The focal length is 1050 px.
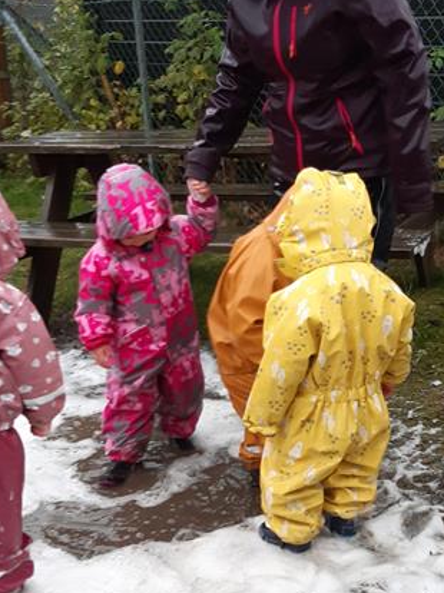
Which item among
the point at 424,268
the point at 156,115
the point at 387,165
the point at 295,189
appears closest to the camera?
the point at 295,189

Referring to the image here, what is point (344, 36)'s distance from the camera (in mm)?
3815

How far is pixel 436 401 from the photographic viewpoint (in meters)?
4.71

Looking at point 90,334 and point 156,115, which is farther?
point 156,115

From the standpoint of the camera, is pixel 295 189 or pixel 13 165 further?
pixel 13 165

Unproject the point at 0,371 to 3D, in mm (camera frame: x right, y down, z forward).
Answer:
(-648, 224, 3117)

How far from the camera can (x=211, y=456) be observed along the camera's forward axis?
4404 mm

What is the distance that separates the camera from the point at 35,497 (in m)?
4.17

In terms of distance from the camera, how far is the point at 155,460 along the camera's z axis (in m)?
4.42

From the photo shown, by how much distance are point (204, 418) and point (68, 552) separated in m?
1.22

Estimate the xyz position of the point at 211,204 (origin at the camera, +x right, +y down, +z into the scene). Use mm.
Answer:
(-40, -373, 4326)

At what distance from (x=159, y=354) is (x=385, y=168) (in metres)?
1.15

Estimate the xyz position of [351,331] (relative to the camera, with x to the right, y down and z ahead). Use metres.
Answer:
(0.42, 0.11, 3.33)

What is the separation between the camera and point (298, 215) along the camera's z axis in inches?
133

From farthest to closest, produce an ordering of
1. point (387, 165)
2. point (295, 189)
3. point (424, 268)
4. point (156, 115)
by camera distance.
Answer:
point (156, 115) > point (424, 268) > point (387, 165) > point (295, 189)

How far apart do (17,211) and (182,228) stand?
4.70 meters

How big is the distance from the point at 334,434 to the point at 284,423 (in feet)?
0.56

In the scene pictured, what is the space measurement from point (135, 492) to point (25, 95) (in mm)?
6999

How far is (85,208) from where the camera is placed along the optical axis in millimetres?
7998

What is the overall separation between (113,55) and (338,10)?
524 cm

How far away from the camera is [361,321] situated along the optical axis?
11.0ft

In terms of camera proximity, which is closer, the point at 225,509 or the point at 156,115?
the point at 225,509

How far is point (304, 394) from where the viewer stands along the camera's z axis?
11.1 ft
